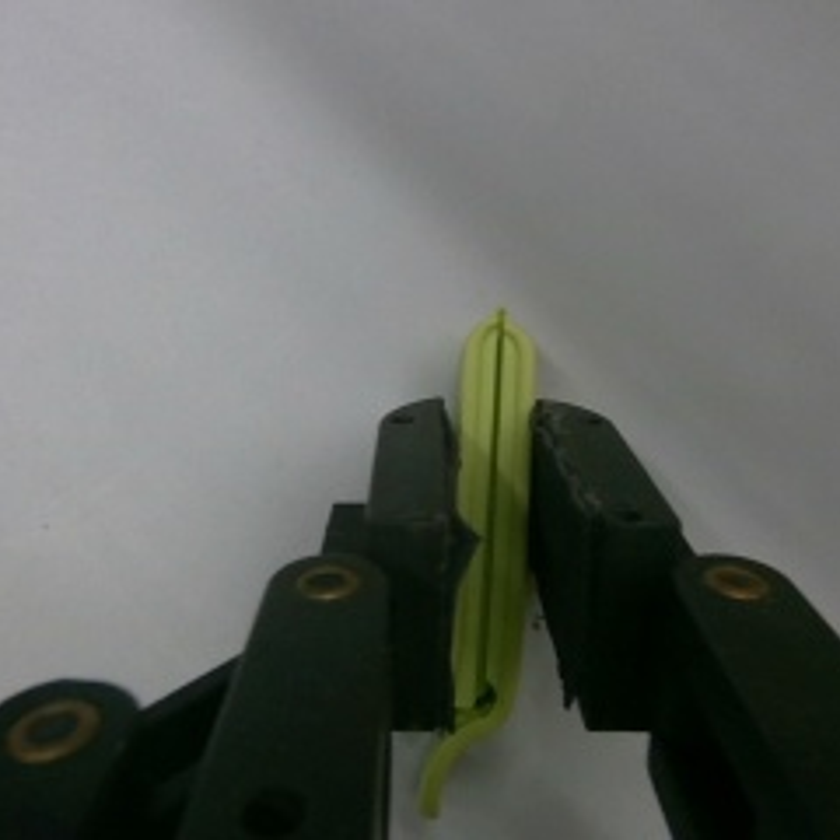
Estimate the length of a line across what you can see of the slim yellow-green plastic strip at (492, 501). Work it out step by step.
Real size ≈ 5.6 cm
Endpoints: (470, 744), (510, 319)
Size in the image = sqrt((510 - 470)^2 + (744 - 319)^2) = 427 px
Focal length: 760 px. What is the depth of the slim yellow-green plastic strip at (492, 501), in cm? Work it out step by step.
Distance = focal length * real size / size in the image = 760 * 5.6 / 427 = 10.0 cm
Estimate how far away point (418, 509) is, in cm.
7.5
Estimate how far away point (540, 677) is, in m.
0.09
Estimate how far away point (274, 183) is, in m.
0.12
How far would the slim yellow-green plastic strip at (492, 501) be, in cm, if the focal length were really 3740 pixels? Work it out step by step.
Distance = focal length * real size / size in the image = 3740 * 5.6 / 427 = 49.0 cm
